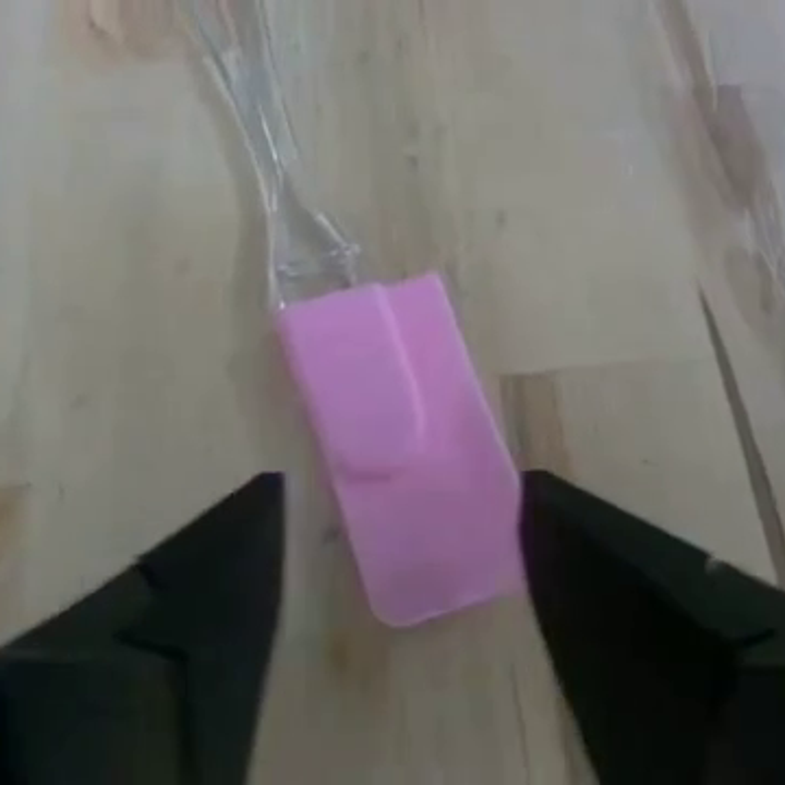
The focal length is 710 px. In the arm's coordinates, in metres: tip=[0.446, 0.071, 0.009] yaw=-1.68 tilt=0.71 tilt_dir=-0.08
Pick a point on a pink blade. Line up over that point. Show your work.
Pink blade: at (421, 467)
Going straight down, the gripper lands at: (415, 528)
Error right in the image ≈ 0.001 m
Error up in the image ≈ 0.011 m
Image right, in the arm's axes = (cos(yaw), sin(yaw)) = (cos(-1.68), sin(-1.68)) = (-0.109, -0.994)
Image up, in the arm's axes = (-sin(yaw), cos(yaw)) = (0.994, -0.109)
Move = error right × image right + error up × image up = 0.001 × (-0.109, -0.994) + 0.011 × (0.994, -0.109) = (0.011, -0.002) m
Target = tip + move = (0.446, 0.071) + (0.011, -0.002) = (0.457, 0.069) m
Length of the move = √(0.011² + (-0.002)²) = 0.011 m
Lined up before the move (within 0.02 m)? 0.011 < 0.02, so yes
